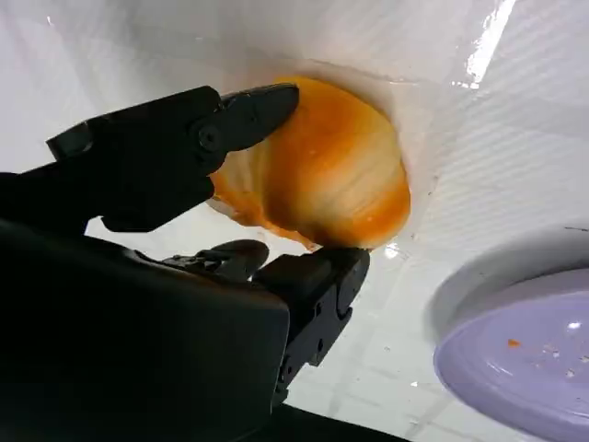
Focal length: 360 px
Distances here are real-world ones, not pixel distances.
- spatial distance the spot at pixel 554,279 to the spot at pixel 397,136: 4 inches
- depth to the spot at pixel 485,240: 7 inches
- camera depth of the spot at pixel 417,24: 5 inches
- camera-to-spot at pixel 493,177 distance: 6 inches
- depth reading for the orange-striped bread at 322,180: 5 inches
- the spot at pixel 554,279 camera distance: 6 inches
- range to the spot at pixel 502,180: 6 inches
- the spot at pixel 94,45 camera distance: 7 inches
